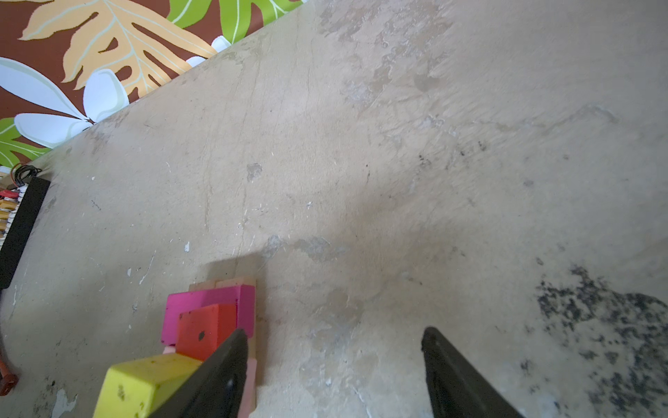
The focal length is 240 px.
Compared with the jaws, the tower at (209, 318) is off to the left.
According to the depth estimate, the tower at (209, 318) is 5.0 inches from the camera.
